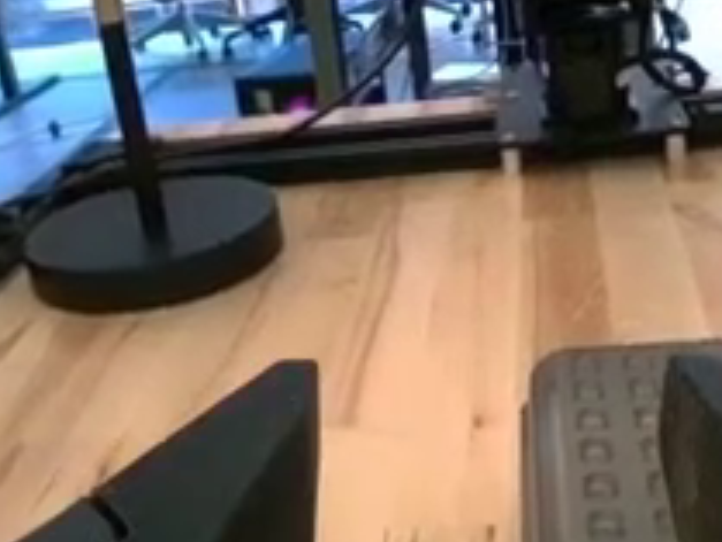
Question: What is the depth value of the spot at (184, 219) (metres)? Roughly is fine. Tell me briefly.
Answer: The spot at (184, 219) has a depth from the camera of 0.67 metres.

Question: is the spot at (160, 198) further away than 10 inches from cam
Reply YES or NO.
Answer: YES

